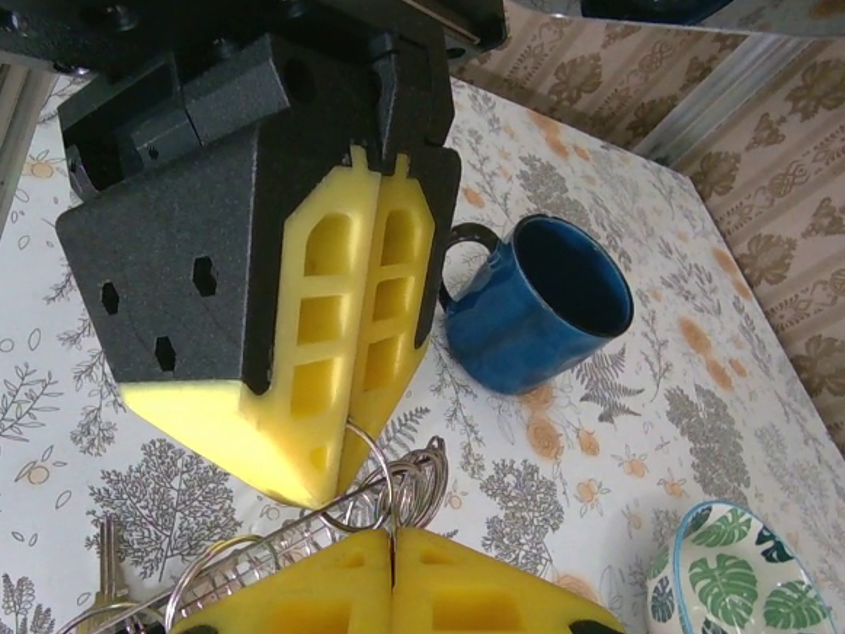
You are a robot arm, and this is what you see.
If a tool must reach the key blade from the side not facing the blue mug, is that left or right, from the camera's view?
left
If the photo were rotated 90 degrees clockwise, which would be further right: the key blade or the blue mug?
the blue mug
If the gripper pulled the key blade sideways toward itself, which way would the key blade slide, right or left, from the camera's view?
right
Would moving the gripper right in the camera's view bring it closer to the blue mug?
yes
